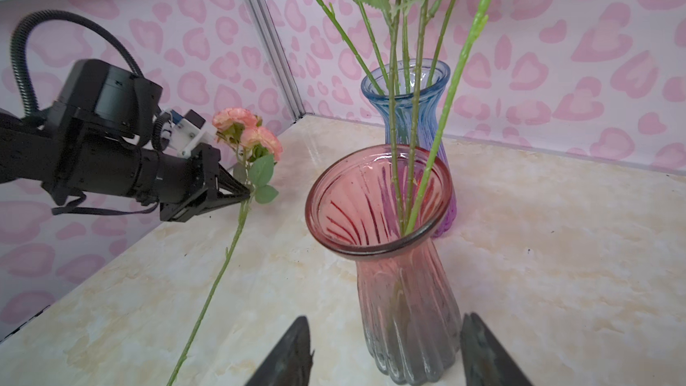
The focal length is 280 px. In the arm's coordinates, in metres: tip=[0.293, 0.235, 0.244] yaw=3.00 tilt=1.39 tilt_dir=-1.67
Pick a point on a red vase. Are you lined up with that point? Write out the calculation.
Red vase: pixel (410, 299)
Going straight down, the gripper lands: below the picture
Offset right in the picture: about 0.001 m
Offset up in the picture: about 0.068 m
Picture right, in the arm's axes = (cos(yaw), sin(yaw)) = (cos(3.00), sin(3.00)) = (-0.990, 0.141)
Picture up, in the arm's axes = (-sin(yaw), cos(yaw)) = (-0.141, -0.990)
Move = offset right * picture right + offset up * picture up = 0.001 * (-0.990, 0.141) + 0.068 * (-0.141, -0.990) = (-0.011, -0.067) m
Goal = tip + move = (0.293, 0.235) + (-0.011, -0.067) = (0.282, 0.168) m
Length of the move = sqrt((-0.011)^2 + (-0.067)^2) = 0.068 m
Lined up (within 0.02 m)? 0.068 >= 0.02, so no
